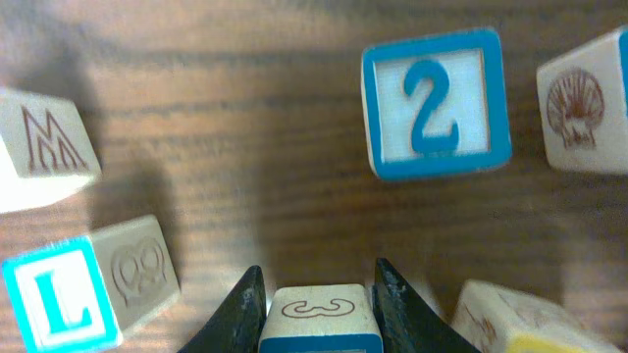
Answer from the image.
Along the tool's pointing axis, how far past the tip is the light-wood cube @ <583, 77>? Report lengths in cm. 0.5 cm.
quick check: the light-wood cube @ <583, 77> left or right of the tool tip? Right.
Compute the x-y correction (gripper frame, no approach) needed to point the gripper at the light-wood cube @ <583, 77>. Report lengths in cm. 6.4 cm right, then 6.1 cm up.
